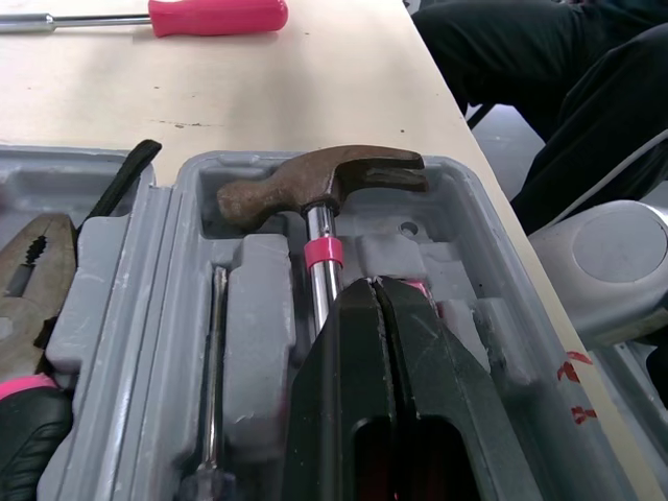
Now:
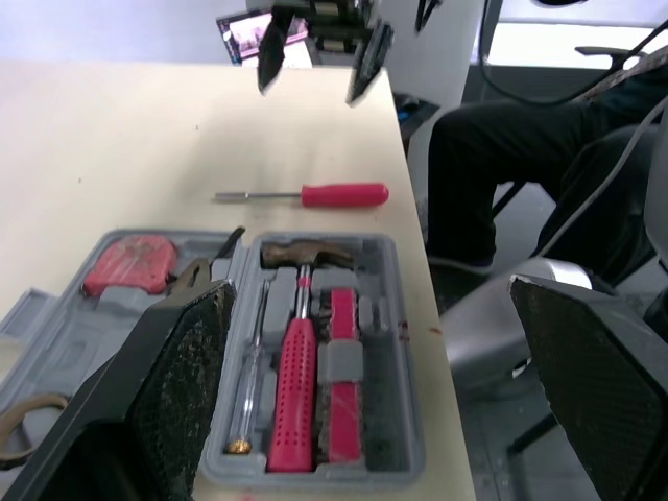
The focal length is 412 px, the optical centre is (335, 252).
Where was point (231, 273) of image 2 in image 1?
[128, 256]
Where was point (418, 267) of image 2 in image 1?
[509, 222]
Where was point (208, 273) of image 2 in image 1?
[69, 256]
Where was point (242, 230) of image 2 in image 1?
[155, 145]
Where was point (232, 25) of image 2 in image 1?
out of view
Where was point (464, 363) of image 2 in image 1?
hidden
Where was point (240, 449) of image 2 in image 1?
out of view
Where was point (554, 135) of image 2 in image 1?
[543, 44]
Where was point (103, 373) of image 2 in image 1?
on the gripper
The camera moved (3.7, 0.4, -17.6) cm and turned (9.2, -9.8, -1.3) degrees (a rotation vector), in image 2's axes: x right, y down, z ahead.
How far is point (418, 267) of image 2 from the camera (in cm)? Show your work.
Same point in image 1: (509, 222)
Lens distortion: small
Corrected for the turn = (509, 222) rotated by (-9.2, 9.8, 1.3) degrees = (600, 294)
Parallax in x = 600 − 418 = 182 px
Pixels from centre = 600 − 335 = 265 px
Depth = (focal length × move right − pixels from centre × move ahead) / parallax = (412 × 3.7 − 265 × (-17.6)) / 182 = (1524.4 − (-4664)) / 182 = 6188.4 / 182 = 34.0 cm
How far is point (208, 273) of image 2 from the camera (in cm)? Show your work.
Same point in image 1: (69, 256)
Lens distortion: small
Corrected for the turn = (69, 256) rotated by (-9.2, 9.8, 1.3) degrees = (156, 315)
Parallax in x = 156 − 208 = -52 px
Pixels from centre = 156 − 335 = -179 px
Depth = (focal length × move right − pixels from centre × move ahead) / parallax = (412 × 3.7 − (-179) × (-17.6)) / (-52) = (1524.4 − 3150.4) / (-52) = -1626 / (-52) = 31.3 cm
